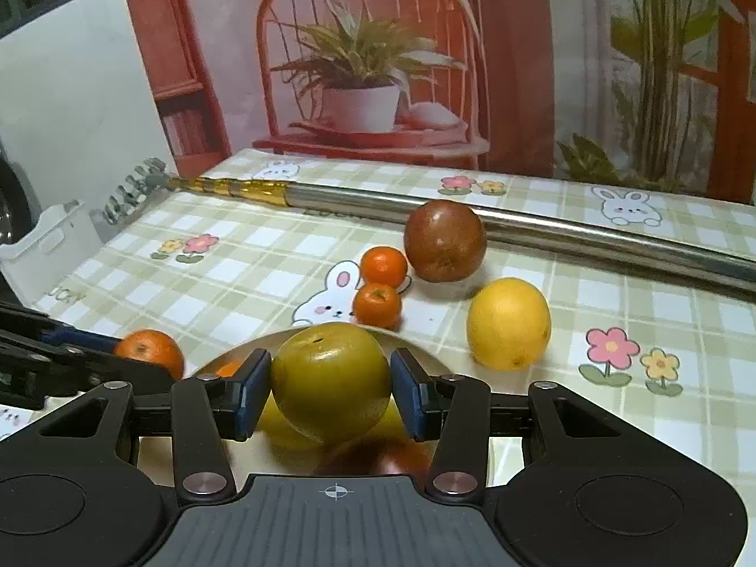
Estimate the width of the yellow-green fruit @ (329, 373): is it below 1.6 centimeters? Reply YES or NO.
=> NO
In which horizontal direction must the lemon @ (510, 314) be translated to be centred in the frame?
=> left
compared to the lemon, is the yellow-green fruit @ (329, 373) farther from or closer to the camera?
=> closer
For the yellow-green fruit @ (329, 373) to end up at the lemon, does it shift right or left?
=> right
